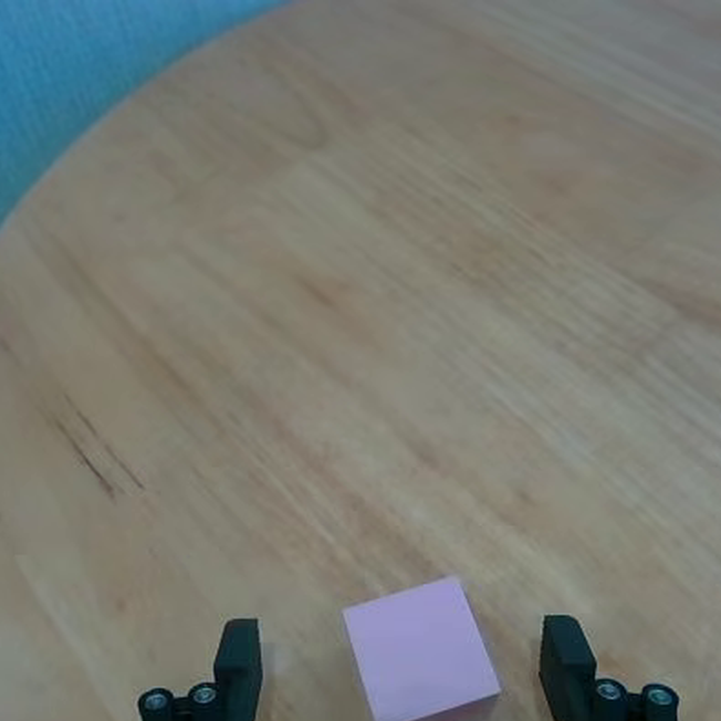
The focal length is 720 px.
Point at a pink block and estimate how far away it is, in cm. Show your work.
Position in the image: (424, 665)
Opposite edges: (363, 682), (483, 642)
Size in the image = sqrt((483 - 363)^2 + (682 - 642)^2) = 126 px
Real size: about 2.9 cm
Distance = focal length * real size / size in the image = 720 * 2.9 / 126 = 16.6 cm
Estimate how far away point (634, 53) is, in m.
0.338
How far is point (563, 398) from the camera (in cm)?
23.6
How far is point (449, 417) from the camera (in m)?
0.235
